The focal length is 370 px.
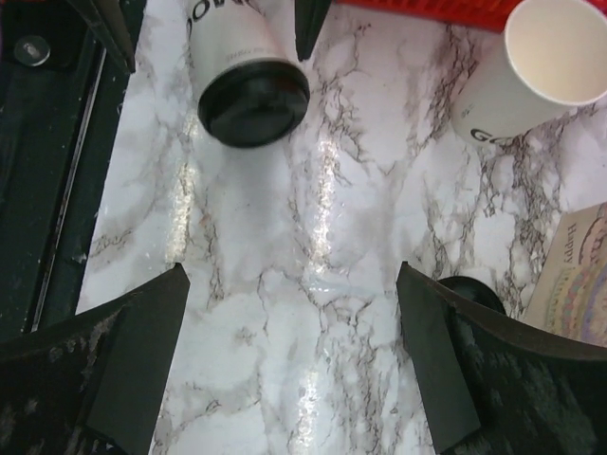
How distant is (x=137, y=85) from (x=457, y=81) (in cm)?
31.4

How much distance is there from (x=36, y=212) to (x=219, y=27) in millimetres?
223

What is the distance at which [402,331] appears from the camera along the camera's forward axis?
0.328 metres

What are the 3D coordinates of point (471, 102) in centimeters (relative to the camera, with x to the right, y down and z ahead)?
(14.4, -11.0, 32.2)

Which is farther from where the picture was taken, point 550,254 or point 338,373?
point 550,254

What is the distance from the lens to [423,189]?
0.353 metres

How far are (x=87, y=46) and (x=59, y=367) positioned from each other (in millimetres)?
373

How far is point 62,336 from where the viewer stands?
8.3 cm

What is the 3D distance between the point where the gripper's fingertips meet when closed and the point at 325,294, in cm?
18.4

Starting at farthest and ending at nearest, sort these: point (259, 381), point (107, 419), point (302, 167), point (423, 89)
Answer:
1. point (423, 89)
2. point (302, 167)
3. point (259, 381)
4. point (107, 419)

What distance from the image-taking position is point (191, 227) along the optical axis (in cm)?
32.7

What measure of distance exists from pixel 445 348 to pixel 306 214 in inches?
9.66

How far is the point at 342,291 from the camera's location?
1.080 ft

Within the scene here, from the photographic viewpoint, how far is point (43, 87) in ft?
1.104

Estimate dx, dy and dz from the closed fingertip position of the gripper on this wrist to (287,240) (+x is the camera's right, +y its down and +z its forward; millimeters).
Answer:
(-10, -10, 184)

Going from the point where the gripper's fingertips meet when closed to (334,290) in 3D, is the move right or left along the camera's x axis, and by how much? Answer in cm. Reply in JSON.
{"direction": "right", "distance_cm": 3.1}

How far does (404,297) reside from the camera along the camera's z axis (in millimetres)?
140

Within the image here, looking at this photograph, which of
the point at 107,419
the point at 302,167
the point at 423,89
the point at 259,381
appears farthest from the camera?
the point at 423,89

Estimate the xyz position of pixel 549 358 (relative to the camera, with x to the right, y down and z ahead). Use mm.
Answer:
(39, 21, 59)

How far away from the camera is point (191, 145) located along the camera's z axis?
13.39 inches

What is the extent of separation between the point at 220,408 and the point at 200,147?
22.7 cm

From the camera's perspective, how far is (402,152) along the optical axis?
35.7 cm

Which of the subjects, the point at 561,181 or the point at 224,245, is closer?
the point at 224,245

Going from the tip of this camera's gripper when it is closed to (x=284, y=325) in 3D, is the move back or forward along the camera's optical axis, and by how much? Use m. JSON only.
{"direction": "forward", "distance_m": 0.171}

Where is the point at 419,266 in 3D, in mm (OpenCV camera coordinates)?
(103, 34, 339)

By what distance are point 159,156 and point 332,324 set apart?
215mm

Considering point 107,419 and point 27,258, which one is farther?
point 27,258
